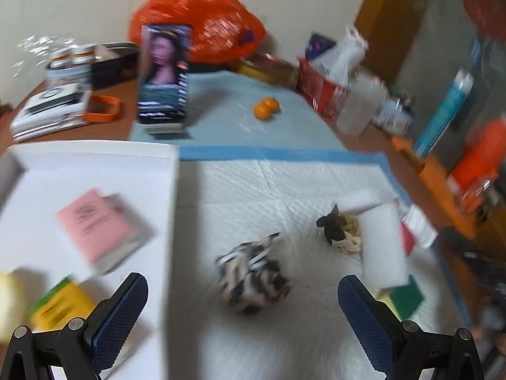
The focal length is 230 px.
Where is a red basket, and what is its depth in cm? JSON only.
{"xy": [324, 90], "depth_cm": 45.4}
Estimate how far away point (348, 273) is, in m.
0.233
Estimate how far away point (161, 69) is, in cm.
26.8
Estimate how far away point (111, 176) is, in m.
0.236
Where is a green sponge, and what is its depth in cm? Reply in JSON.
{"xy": [407, 297], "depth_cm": 19.4}
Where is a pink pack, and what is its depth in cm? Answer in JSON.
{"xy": [94, 224], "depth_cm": 16.4}
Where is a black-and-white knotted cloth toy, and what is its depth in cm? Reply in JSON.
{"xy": [252, 282], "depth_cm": 16.7}
